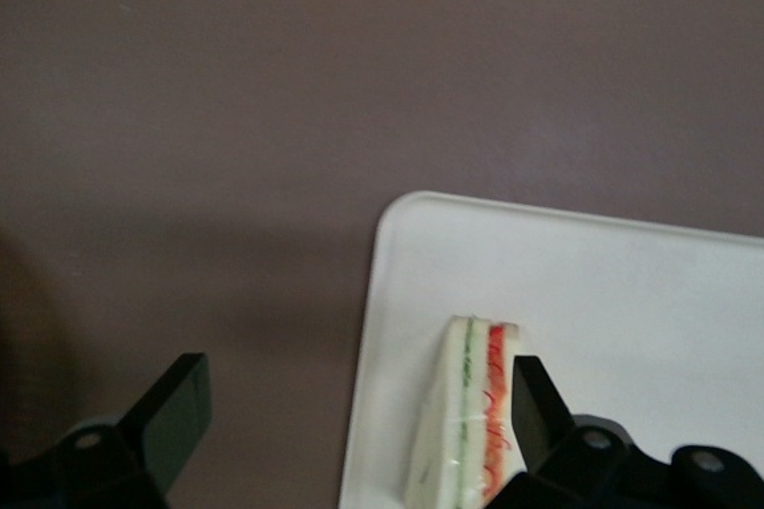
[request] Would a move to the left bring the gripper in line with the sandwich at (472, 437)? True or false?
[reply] False
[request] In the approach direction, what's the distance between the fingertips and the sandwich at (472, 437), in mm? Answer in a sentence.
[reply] To be level with the sandwich at (472, 437), the gripper must still advance 132 millimetres.
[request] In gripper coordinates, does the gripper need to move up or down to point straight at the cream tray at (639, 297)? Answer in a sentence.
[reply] For pointing at the cream tray at (639, 297), the required vertical shift in the gripper's own frame is down.
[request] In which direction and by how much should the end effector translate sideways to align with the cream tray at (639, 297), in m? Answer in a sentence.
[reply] Laterally, the cream tray at (639, 297) lies away from the gripper tips by 0.187 metres to the right.
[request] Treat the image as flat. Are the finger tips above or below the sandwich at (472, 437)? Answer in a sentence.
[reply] In the image, the finger tips are above the sandwich at (472, 437).
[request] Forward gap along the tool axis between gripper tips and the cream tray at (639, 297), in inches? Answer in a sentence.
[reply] The approach-axis offset between the TCP and the cream tray at (639, 297) is 8.2 inches.
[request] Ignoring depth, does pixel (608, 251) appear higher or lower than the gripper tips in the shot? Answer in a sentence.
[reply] Pixel (608, 251) is higher in the shot.
